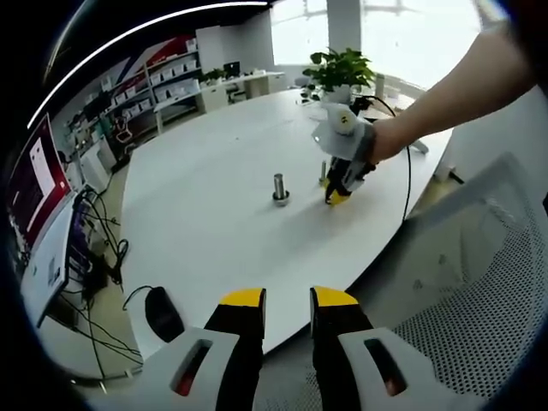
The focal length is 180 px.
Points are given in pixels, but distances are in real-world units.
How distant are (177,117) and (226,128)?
4.680 metres

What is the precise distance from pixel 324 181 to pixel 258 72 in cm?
359.3

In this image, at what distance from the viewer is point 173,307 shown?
0.232 m

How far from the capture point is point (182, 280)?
0.899 feet

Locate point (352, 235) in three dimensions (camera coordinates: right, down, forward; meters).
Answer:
(0.124, 0.049, 0.319)

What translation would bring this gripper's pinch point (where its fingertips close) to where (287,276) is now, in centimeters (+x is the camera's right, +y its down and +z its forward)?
(0.6, 5.9, 15.2)

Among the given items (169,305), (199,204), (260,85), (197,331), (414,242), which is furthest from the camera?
(260,85)

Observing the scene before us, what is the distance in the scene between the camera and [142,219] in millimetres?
383

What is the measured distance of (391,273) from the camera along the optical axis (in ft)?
0.846

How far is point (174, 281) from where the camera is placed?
0.272m

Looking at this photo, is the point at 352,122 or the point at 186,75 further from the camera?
the point at 186,75

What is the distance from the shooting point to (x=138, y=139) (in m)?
3.348

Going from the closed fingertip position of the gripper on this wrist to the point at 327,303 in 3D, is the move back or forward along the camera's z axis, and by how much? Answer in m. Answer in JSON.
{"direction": "back", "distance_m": 0.043}

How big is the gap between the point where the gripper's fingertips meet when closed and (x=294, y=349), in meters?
0.171

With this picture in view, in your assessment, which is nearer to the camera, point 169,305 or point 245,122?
point 169,305

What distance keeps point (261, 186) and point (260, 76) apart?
3.235 meters

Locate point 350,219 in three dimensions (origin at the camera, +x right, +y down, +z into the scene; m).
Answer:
(0.129, 0.022, 0.343)

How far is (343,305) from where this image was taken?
0.259ft

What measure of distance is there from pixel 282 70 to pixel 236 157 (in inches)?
154.03

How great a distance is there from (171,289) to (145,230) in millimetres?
200

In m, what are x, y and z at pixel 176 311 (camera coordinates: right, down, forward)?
(-0.186, 0.176, 0.233)

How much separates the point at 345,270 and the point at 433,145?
738 mm

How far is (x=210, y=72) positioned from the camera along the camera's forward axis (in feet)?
7.767

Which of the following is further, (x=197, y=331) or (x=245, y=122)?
(x=245, y=122)

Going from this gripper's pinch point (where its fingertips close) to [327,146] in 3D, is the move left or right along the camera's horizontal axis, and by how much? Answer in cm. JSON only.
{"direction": "right", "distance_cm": 6.0}

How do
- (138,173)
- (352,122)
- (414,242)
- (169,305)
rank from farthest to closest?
(138,173) → (414,242) → (169,305) → (352,122)

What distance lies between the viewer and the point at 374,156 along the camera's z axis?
0.808ft
